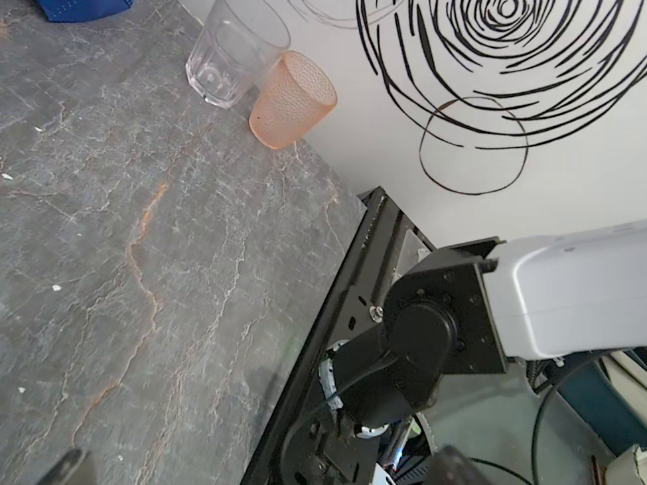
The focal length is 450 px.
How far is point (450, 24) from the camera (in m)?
0.497
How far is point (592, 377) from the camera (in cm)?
56.8
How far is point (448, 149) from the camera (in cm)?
55.4
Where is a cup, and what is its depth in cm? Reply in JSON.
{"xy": [292, 99], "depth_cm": 44.1}
